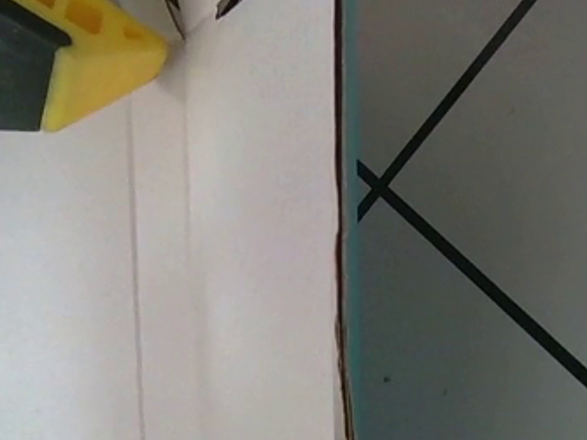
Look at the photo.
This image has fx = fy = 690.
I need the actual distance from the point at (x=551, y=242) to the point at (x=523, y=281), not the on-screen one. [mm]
14 millimeters
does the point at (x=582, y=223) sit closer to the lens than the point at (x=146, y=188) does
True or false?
true
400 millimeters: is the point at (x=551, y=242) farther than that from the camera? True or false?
false
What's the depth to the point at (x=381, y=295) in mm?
220 millimeters
